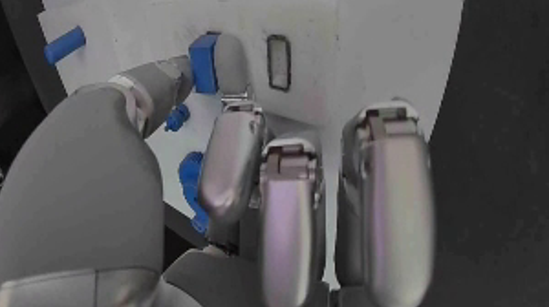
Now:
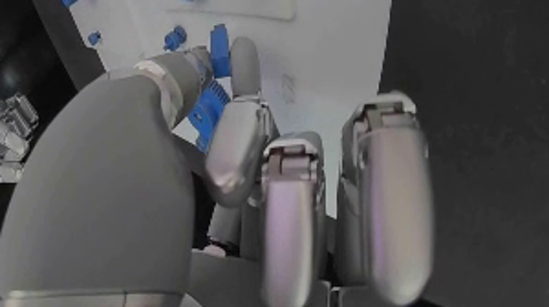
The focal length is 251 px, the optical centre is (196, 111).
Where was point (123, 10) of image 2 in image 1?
[116, 75]
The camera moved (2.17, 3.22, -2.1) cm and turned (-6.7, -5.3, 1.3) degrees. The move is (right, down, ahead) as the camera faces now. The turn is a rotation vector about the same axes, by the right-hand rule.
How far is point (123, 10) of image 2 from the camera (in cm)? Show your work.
Match in image 1: (116, 75)
Lens distortion: too large to triangulate
Depth: about 24.2 cm
